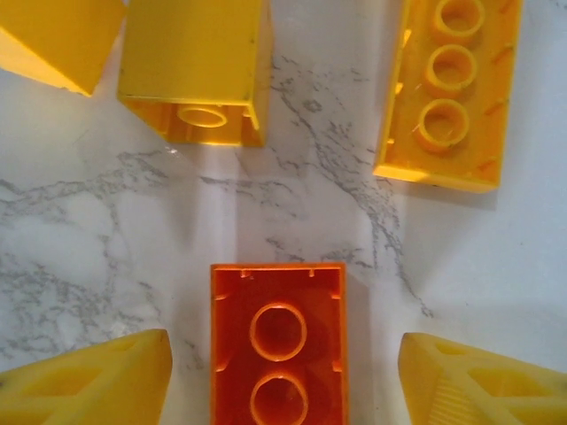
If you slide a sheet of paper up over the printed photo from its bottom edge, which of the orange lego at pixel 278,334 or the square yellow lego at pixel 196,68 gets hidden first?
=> The orange lego.
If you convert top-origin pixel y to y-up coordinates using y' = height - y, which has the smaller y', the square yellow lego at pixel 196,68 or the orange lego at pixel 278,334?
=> The orange lego.
